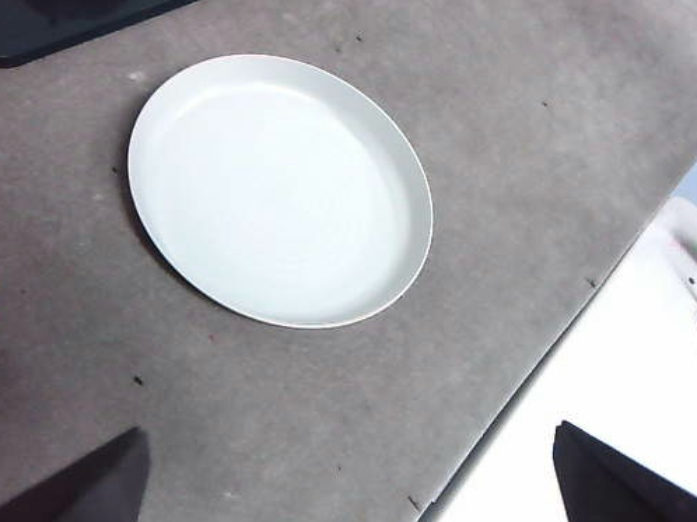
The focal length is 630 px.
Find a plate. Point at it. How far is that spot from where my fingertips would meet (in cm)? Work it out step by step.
Where the fingertips would meet: at (358, 441), depth ~ 12.3 cm
Plate: at (282, 191), depth ~ 39.2 cm
Ahead = object depth - fingertip depth = 39.2 - 12.3 = 26.9 cm
Right of the fingertips ~ -4.5 cm
Down from the fingertips ~ -9.0 cm
Distance = sqrt(ahead**2 + right**2 + down**2) = sqrt(26.9**2 + (-4.5)**2 + (-9.0)**2) = 28.7 cm
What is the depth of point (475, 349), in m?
0.40
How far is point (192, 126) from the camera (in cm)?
38.3
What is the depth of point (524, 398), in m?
0.40
